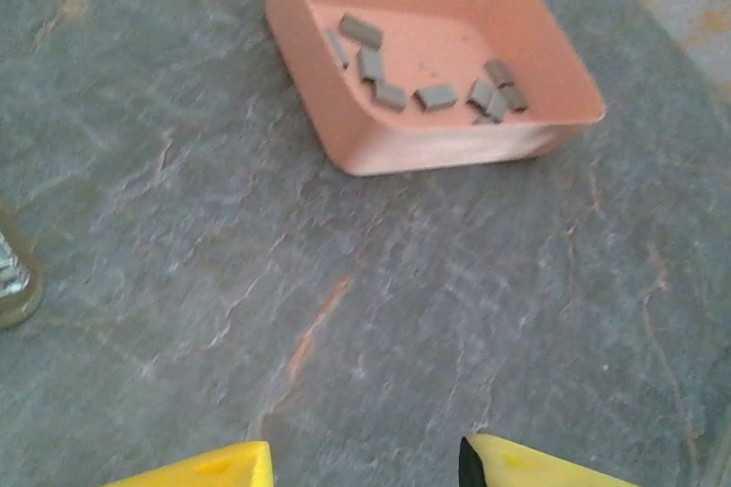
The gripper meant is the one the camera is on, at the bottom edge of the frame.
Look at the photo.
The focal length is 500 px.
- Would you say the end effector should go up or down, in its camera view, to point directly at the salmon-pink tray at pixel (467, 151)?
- Up
